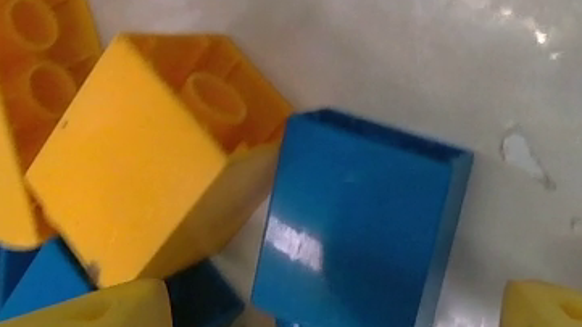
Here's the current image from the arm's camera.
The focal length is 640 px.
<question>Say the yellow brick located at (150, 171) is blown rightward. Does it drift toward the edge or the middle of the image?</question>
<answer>The middle</answer>
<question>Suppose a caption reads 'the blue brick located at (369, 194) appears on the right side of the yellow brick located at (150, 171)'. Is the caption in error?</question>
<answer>No</answer>
